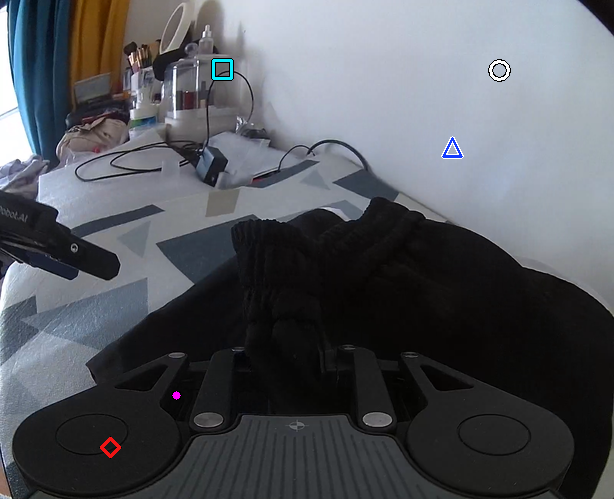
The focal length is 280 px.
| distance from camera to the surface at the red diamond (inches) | 1.6 |
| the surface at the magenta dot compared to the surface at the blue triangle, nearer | surface at the magenta dot |
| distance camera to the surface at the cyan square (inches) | 22.8 |
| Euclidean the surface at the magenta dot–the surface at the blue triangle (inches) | 16.3 |
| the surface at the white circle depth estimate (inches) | 9.0 |
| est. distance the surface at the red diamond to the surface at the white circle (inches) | 18.0 |
